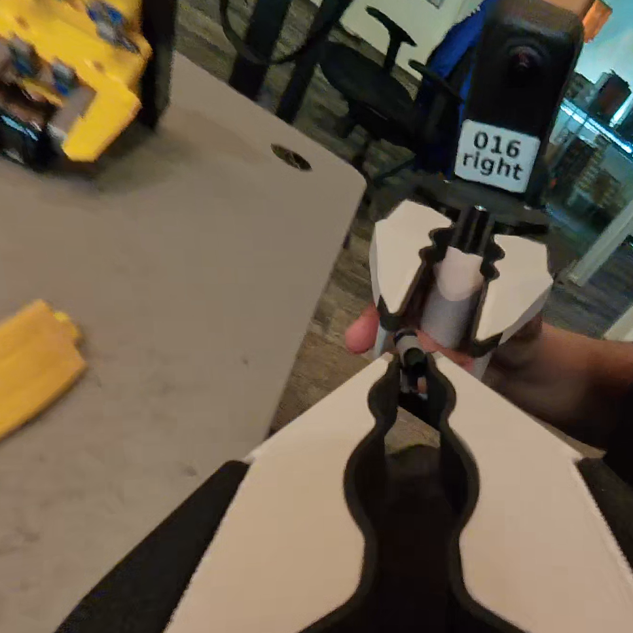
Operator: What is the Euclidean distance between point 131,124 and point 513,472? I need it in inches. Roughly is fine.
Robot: ~14 inches.
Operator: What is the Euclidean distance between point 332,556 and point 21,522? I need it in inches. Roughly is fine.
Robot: ~4 inches.
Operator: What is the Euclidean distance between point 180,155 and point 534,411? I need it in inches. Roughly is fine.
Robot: ~11 inches.
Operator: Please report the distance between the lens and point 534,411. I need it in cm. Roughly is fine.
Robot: ~31 centimetres.
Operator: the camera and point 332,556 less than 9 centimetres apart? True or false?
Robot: True.
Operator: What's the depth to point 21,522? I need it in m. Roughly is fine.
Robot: ~0.15 metres.
